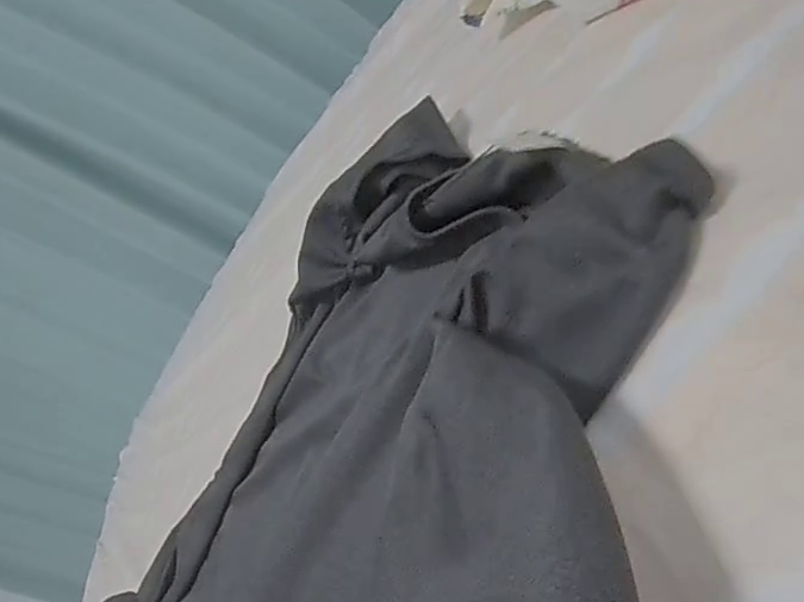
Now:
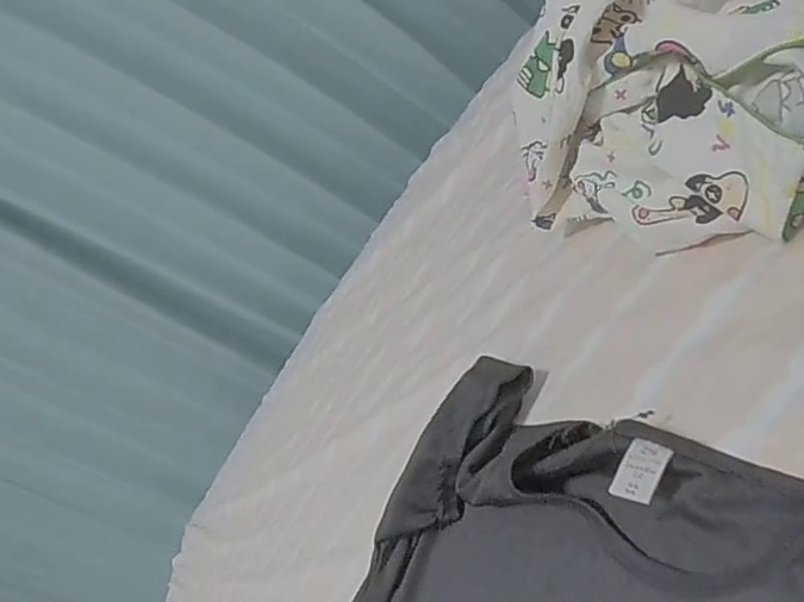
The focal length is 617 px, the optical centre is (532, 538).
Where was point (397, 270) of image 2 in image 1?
[342, 124]
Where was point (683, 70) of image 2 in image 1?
out of view
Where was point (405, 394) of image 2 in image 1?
hidden
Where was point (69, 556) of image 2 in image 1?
[24, 458]
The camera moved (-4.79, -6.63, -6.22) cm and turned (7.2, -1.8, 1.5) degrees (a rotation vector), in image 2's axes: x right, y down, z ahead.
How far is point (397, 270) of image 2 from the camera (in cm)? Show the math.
In image 1: (342, 124)
Lens distortion: too large to triangulate
Depth: about 86.0 cm
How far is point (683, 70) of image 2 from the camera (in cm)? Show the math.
In image 1: out of view, so can't triangulate
Depth: about 30.5 cm
